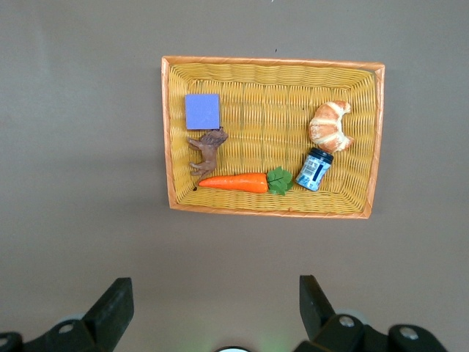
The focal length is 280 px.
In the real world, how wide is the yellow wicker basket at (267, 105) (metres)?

0.396 m.

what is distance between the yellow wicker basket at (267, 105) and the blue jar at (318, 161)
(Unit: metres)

0.149 m.

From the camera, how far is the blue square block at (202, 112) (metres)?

0.509 m.

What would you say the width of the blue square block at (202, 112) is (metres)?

0.060 m.

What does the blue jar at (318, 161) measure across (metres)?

0.042 m.

